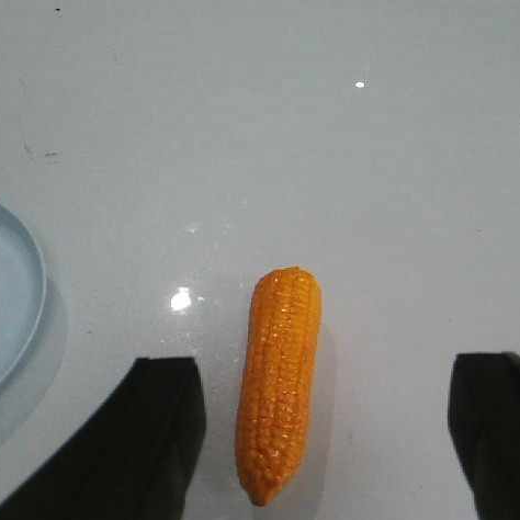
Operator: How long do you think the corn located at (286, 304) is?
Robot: 13 cm
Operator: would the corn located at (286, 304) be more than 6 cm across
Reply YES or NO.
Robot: NO
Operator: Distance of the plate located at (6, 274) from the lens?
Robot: 38 cm
